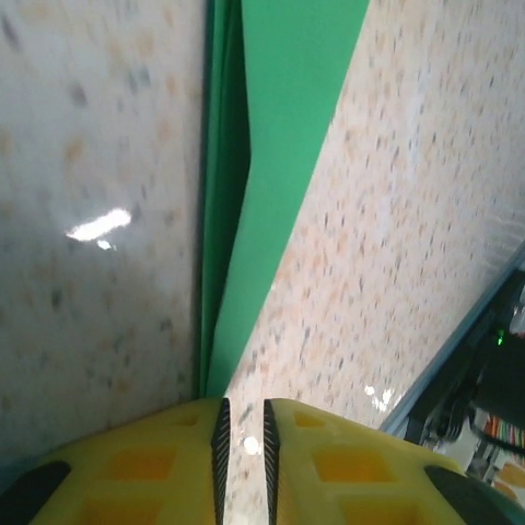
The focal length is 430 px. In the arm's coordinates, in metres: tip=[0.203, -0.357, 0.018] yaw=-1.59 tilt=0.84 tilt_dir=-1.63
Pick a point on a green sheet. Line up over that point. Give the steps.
Green sheet: at (298, 44)
Where the gripper would land: (220, 399)
Offset right in the image ≈ 0.019 m
Offset up in the image ≈ 0.072 m
Image right, in the arm's axes = (cos(yaw), sin(yaw)) = (cos(-1.59), sin(-1.59)) = (-0.019, -1.000)
Image up, in the arm's axes = (-sin(yaw), cos(yaw)) = (1.000, -0.019)
Move = offset right × image right + offset up × image up = 0.019 × (-0.019, -1.000) + 0.072 × (1.000, -0.019) = (0.072, -0.020) m
New position = tip + move = (0.203, -0.357) + (0.072, -0.020) = (0.275, -0.377) m
Distance to move = √(0.072² + (-0.020)²) = 0.075 m
Lined up already (within 0.02 m)? 0.075 ≥ 0.02, so no
